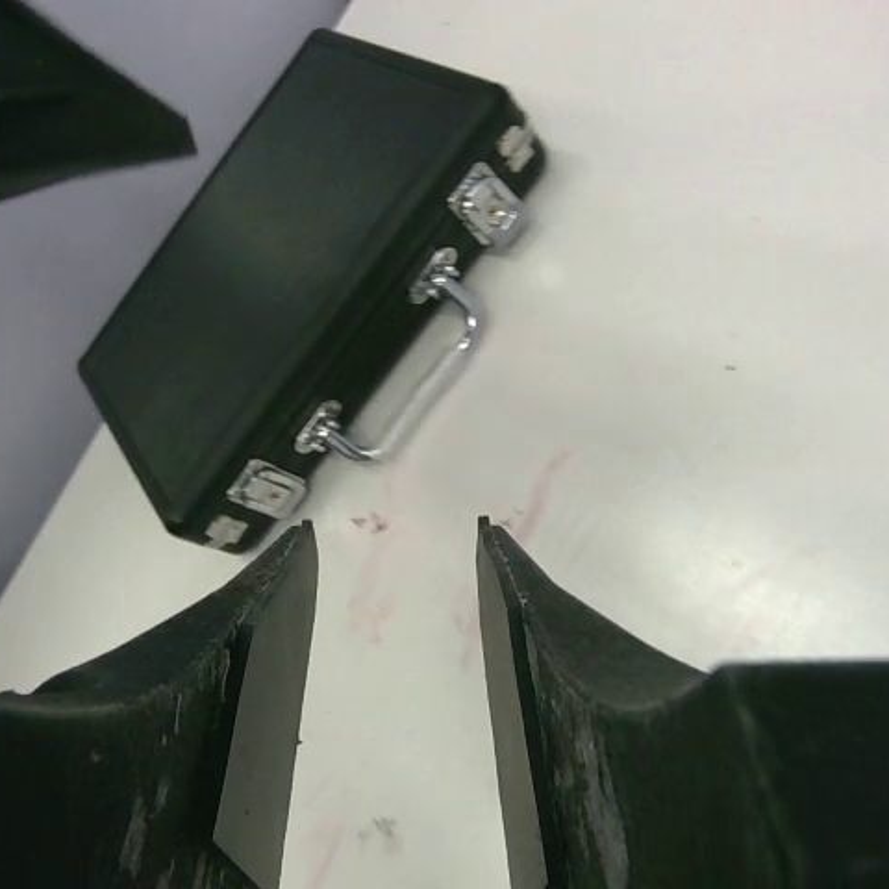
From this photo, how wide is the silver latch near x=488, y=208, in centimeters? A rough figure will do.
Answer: Somewhere near 3 cm.
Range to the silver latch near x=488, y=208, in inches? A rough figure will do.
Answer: The depth is 15 in.
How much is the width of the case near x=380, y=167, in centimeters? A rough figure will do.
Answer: Probably around 29 cm.
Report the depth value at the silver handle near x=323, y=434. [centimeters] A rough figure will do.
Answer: About 40 cm from the camera.
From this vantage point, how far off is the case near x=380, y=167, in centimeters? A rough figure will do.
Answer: Looks like 40 cm.
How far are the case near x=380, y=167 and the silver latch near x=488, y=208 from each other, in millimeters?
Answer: Around 64 mm, point to point.
